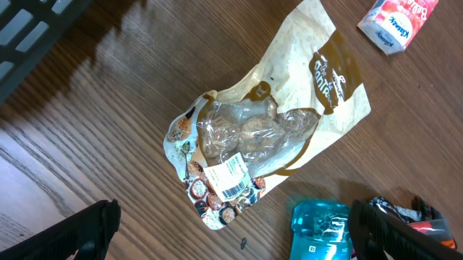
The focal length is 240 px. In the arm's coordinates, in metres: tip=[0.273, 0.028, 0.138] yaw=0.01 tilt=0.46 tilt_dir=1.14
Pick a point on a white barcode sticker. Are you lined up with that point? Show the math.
White barcode sticker: at (227, 175)
Spot straight below the gripper: (203, 161)
Error right in the picture ~ 0.023 m
Error up in the picture ~ -0.014 m
Picture right, in the arm's axes = (cos(yaw), sin(yaw)) = (cos(0.01), sin(0.01)) = (1.000, 0.010)
Picture up, in the arm's axes = (-sin(yaw), cos(yaw)) = (-0.010, 1.000)
Move = error right * picture right + error up * picture up = 0.023 * (1.000, 0.010) + (-0.014) * (-0.010, 1.000) = (0.023, -0.014) m
New position = tip + move = (0.273, 0.028) + (0.023, -0.014) = (0.296, 0.014) m
Length of the move = sqrt(0.023**2 + (-0.014)**2) = 0.027 m
Lined up (within 0.02 m)? 0.027 >= 0.02, so no
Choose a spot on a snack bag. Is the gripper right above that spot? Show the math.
Snack bag: at (256, 127)
Spot straight below the gripper: (203, 161)
Error right in the picture ~ 0.047 m
Error up in the picture ~ 0.032 m
Picture right, in the arm's axes = (cos(yaw), sin(yaw)) = (cos(0.01), sin(0.01)) = (1.000, 0.010)
Picture up, in the arm's axes = (-sin(yaw), cos(yaw)) = (-0.010, 1.000)
Move = error right * picture right + error up * picture up = 0.047 * (1.000, 0.010) + 0.032 * (-0.010, 1.000) = (0.047, 0.032) m
New position = tip + move = (0.273, 0.028) + (0.047, 0.032) = (0.320, 0.060) m
Length of the move = sqrt(0.047**2 + 0.032**2) = 0.057 m
Lined up (within 0.02 m)? 0.057 >= 0.02, so no
